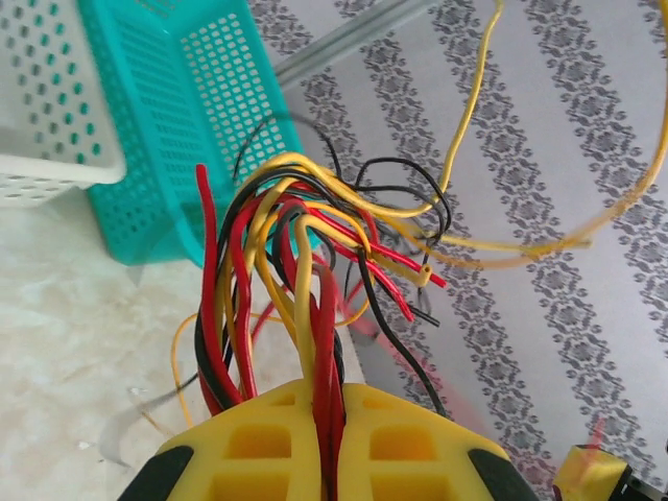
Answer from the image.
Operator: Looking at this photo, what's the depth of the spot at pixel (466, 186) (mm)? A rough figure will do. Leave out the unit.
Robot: 703
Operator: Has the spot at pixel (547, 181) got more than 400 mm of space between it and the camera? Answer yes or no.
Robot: Yes.
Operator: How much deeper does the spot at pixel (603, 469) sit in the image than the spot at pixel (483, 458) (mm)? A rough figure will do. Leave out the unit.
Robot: 232
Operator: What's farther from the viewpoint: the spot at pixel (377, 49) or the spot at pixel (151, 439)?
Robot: spot at pixel (377, 49)
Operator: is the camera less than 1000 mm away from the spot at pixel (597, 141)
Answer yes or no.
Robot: Yes.
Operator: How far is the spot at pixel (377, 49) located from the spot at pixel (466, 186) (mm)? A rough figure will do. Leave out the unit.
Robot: 304
